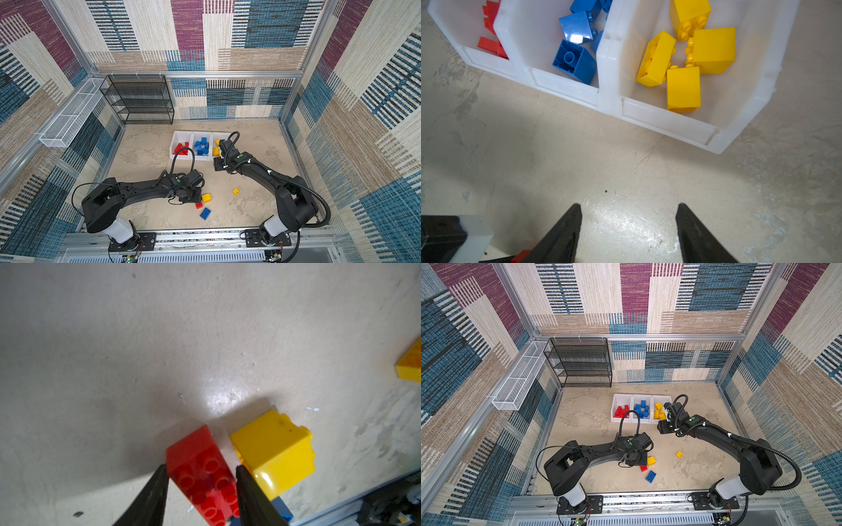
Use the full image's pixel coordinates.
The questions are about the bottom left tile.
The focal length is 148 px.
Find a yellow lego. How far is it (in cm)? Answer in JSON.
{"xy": [273, 452], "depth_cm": 8.6}
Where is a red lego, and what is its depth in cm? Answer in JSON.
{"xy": [197, 456], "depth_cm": 8.3}
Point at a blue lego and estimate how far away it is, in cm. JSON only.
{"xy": [281, 506], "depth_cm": 12.5}
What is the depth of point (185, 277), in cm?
7.3
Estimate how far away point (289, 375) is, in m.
0.107
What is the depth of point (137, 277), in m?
0.069
